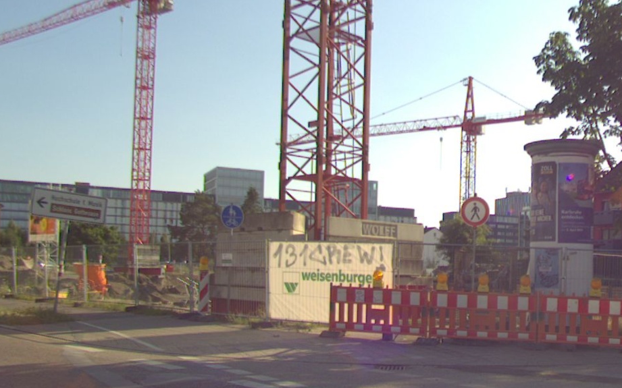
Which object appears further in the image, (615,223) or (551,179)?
(615,223)

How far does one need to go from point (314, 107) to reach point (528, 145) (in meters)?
10.2

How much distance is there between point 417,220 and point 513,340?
29.6ft

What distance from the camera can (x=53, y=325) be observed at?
1643 centimetres

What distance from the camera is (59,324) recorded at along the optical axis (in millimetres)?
16991

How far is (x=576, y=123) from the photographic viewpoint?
15871 millimetres

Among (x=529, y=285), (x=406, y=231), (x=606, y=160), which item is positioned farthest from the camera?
(x=406, y=231)

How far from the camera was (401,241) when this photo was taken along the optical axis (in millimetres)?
20203

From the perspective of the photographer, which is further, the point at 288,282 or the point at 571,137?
the point at 288,282

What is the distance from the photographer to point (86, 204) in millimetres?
18824

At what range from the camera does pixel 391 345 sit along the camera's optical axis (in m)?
12.5

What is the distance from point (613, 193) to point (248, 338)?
28.9 ft

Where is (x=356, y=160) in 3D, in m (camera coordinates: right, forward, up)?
(1.49, 21.57, 1.05)

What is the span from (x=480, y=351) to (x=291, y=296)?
493cm

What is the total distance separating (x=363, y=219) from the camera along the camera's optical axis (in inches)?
760

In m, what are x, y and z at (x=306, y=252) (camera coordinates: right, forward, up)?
(-0.06, 15.27, -1.28)

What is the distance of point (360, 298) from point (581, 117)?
7.11m

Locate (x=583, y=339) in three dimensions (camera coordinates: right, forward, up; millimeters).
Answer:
(5241, 12195, -2707)

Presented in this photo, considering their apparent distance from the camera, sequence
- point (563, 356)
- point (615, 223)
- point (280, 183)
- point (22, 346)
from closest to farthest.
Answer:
1. point (563, 356)
2. point (22, 346)
3. point (615, 223)
4. point (280, 183)

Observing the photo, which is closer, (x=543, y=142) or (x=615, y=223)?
(x=543, y=142)

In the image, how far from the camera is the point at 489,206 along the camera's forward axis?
13.1m

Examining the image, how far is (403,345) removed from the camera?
12540mm

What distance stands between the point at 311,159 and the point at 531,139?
28.1ft
